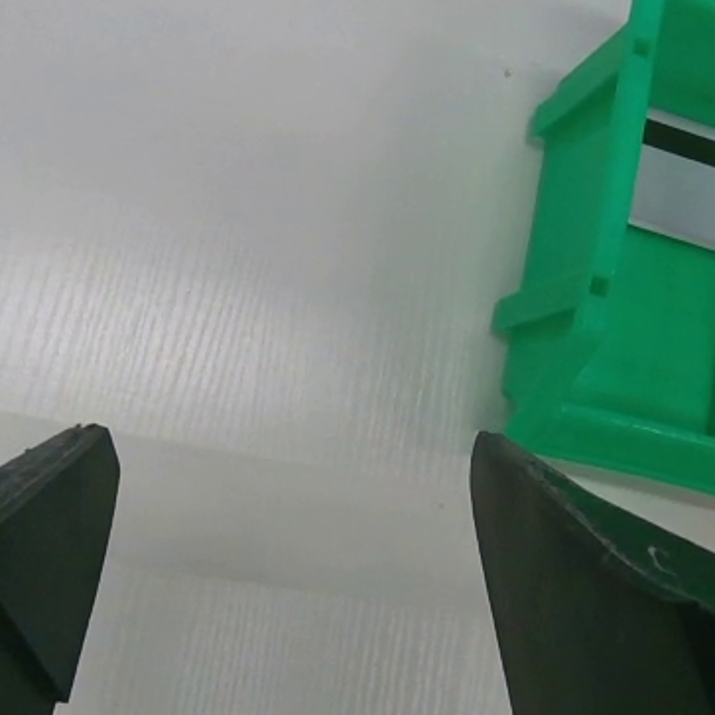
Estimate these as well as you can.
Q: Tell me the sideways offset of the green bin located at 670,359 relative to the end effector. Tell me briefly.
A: Roughly 6.3 in right for the green bin located at 670,359.
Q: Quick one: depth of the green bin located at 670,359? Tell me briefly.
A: 13.4 in.
